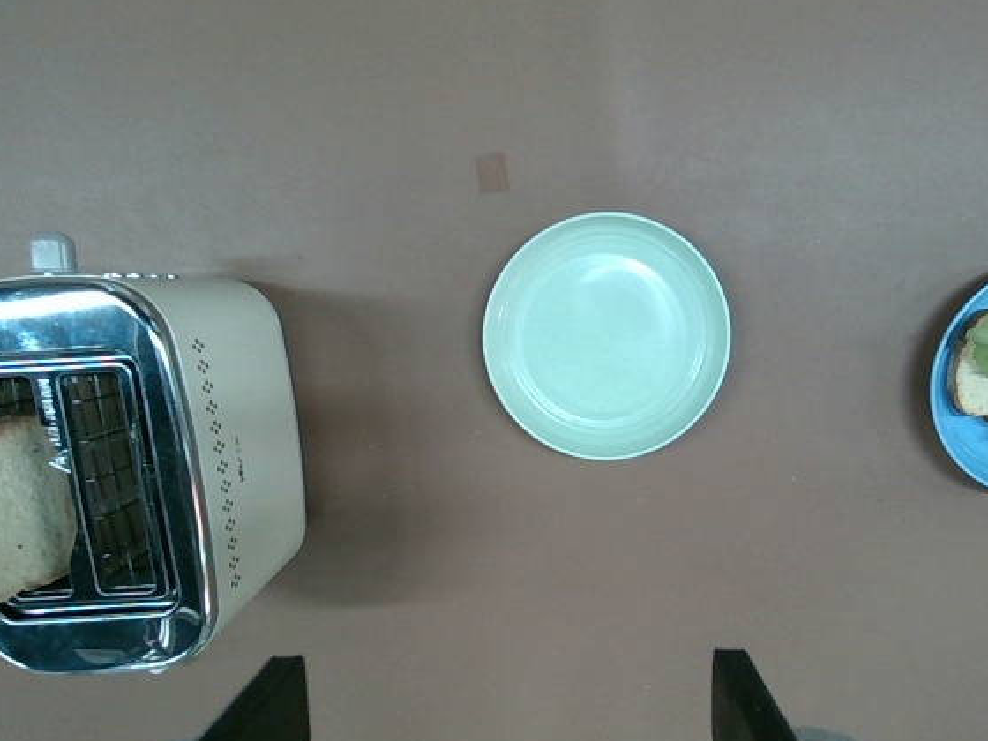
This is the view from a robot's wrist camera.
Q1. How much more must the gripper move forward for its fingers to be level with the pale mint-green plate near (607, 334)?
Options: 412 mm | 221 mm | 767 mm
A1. 412 mm

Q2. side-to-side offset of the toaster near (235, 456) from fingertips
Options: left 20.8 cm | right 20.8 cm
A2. left 20.8 cm

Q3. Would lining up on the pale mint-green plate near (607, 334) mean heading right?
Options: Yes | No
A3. Yes

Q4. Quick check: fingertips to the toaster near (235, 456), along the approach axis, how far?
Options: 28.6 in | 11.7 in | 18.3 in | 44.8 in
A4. 11.7 in

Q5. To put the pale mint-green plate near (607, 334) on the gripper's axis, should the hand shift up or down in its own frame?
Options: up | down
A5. up

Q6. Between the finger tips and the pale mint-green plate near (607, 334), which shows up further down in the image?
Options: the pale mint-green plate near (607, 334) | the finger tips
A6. the finger tips

